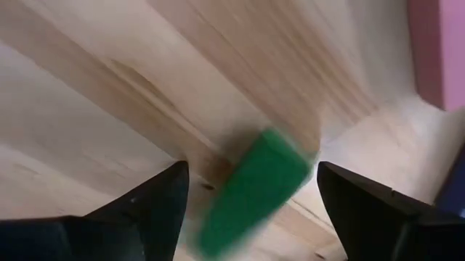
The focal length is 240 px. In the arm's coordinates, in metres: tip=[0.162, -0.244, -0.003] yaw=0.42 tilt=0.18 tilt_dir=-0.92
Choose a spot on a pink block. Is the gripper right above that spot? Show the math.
Pink block: at (439, 50)
Going straight down, the gripper lands at: (260, 170)
Error right in the image ≈ 0.055 m
Error up in the image ≈ 0.055 m
Image right, in the arm's axes = (cos(yaw), sin(yaw)) = (cos(0.42), sin(0.42)) = (0.913, 0.408)
Image up, in the arm's axes = (-sin(yaw), cos(yaw)) = (-0.408, 0.913)
Move = error right · image right + error up · image up = 0.055 · (0.913, 0.408) + 0.055 · (-0.408, 0.913) = (0.028, 0.073) m
New position = tip + move = (0.162, -0.244) + (0.028, 0.073) = (0.190, -0.171) m
Length of the move = √(0.028² + 0.073²) = 0.078 m
Lined up (within 0.02 m)? 0.078 ≥ 0.02, so no
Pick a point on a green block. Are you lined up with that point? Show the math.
Green block: at (250, 192)
Going straight down, the gripper lands at: (260, 170)
Error right in the image ≈ -0.005 m
Error up in the image ≈ -0.012 m
Image right, in the arm's axes = (cos(yaw), sin(yaw)) = (cos(0.42), sin(0.42)) = (0.913, 0.408)
Image up, in the arm's axes = (-sin(yaw), cos(yaw)) = (-0.408, 0.913)
Move = error right · image right + error up · image up = -0.005 · (0.913, 0.408) + (-0.012) · (-0.408, 0.913) = (0.000, -0.013) m
New position = tip + move = (0.162, -0.244) + (0.000, -0.013) = (0.162, -0.257) m
Length of the move = √(0.000² + (-0.013)²) = 0.013 m
Lined up (within 0.02 m)? 0.013 < 0.02, so yes
